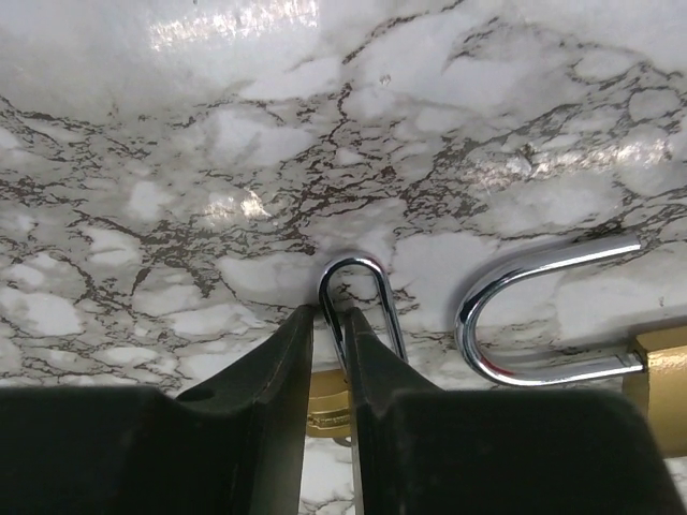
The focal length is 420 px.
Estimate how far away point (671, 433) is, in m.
0.15
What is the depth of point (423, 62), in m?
0.11
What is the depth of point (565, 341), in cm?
15.5
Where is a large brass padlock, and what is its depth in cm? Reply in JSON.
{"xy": [657, 391], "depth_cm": 14.4}
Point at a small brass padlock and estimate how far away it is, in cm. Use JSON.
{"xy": [327, 405], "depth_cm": 16.1}
